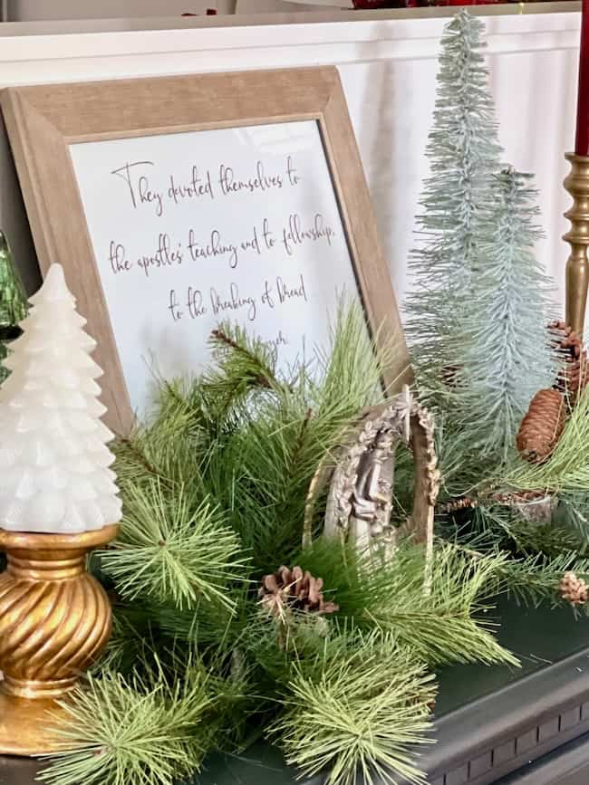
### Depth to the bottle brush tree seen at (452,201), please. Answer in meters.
approximately 2.00 meters

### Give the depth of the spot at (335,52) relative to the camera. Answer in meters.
approximately 2.07 meters

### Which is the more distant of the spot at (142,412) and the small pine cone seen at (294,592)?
the spot at (142,412)

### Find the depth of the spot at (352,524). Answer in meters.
approximately 1.63 meters

